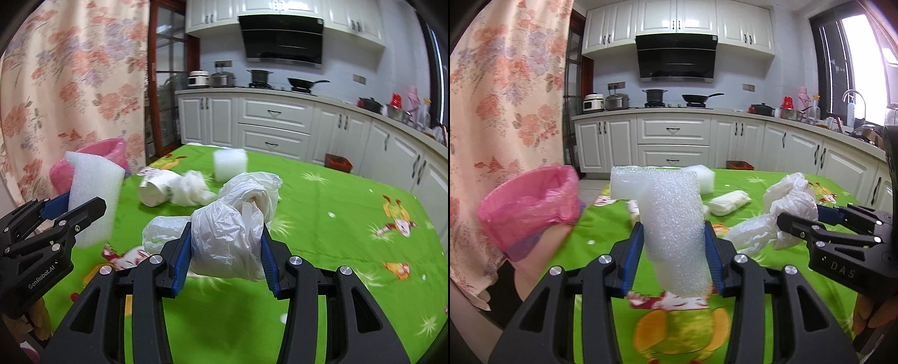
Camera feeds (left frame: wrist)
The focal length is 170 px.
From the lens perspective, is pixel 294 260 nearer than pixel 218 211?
Yes

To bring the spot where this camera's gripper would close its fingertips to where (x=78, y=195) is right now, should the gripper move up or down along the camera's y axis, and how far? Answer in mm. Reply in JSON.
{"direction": "up", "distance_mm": 27}

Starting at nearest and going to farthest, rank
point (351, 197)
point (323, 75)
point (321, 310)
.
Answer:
point (321, 310), point (351, 197), point (323, 75)

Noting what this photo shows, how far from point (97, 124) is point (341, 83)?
2269 mm

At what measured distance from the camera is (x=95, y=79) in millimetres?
410

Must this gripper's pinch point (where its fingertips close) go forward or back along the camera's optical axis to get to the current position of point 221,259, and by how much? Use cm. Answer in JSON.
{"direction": "back", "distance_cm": 3.5}

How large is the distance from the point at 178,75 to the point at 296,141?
1757mm

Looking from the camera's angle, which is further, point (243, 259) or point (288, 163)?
point (288, 163)

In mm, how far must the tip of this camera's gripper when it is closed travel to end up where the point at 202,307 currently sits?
98

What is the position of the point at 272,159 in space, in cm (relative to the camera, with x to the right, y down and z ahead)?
(12.8, -6.8, 45.3)

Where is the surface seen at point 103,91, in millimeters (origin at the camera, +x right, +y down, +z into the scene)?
(-464, -359, 462)

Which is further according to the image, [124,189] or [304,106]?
[304,106]

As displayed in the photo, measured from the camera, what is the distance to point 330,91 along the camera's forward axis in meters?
1.521

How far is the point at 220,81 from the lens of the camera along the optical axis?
1.745 meters

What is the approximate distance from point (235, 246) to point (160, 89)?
89.26 inches

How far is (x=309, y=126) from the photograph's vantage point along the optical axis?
1.406 meters

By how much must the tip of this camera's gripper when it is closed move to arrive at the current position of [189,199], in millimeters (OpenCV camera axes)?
(-56, -14, 134)

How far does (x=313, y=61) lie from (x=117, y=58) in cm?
189.9

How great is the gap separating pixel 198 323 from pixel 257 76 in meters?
1.972

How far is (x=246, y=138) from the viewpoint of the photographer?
174.9 centimetres

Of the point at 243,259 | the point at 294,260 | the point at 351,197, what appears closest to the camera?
the point at 294,260

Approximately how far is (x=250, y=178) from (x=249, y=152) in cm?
38.4

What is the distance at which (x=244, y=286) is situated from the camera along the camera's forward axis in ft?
0.556

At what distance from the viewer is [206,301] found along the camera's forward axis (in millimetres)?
155

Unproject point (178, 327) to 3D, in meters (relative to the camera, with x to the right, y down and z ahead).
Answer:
(-0.047, 0.145, 0.125)

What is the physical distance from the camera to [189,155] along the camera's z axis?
48.3cm

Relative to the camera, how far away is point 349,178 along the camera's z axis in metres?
0.370
